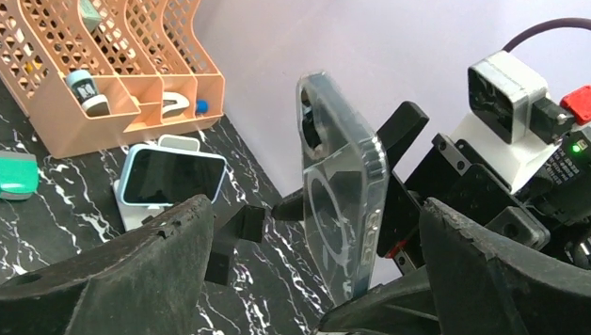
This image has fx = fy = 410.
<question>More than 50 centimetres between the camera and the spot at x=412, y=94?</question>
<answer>Yes</answer>
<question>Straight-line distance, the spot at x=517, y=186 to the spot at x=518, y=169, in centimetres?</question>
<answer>Around 1.4 centimetres, point to point.</answer>
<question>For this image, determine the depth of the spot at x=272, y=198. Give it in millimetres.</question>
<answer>About 841 millimetres.</answer>
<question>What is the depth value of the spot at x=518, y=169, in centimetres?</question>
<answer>The spot at x=518, y=169 sits about 23.2 centimetres away.</answer>
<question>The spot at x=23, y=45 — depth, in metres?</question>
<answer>Approximately 0.516 metres.</answer>
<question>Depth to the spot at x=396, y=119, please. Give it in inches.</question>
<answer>10.8 inches, roughly.</answer>
